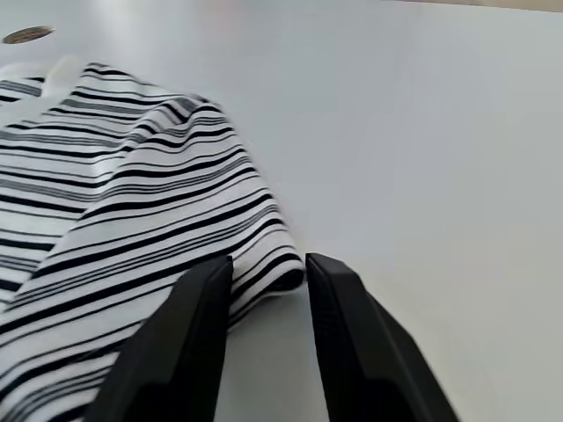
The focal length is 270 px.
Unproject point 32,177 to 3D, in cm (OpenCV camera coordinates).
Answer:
(-12.1, -2.6, 13.0)

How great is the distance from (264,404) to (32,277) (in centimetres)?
9.6

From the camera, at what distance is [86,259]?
10.3 cm

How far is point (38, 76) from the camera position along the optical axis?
0.193 m

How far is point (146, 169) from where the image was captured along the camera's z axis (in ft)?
0.439

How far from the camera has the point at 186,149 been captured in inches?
5.74

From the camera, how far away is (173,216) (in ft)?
0.393

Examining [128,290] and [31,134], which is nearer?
[128,290]

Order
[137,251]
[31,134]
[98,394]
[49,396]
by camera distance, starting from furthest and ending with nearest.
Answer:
[31,134]
[137,251]
[49,396]
[98,394]

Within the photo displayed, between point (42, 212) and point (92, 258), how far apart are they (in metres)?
0.040

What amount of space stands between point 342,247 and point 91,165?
13.0 cm

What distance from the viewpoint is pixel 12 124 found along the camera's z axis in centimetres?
15.7

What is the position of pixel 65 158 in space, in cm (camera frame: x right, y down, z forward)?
(-11.1, -3.8, 13.8)

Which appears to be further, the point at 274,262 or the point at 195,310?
the point at 274,262

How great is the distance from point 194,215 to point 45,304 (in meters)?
0.061

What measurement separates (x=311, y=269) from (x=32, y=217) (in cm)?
12.3

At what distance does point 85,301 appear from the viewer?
9.5 cm

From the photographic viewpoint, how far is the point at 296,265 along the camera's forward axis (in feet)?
0.323

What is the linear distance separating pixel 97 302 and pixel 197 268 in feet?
0.134

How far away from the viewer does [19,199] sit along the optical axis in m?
0.122

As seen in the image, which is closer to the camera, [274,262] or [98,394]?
[98,394]

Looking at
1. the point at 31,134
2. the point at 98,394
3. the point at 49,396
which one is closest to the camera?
the point at 98,394

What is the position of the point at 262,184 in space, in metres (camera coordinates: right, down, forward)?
(-0.008, -0.023, 0.130)
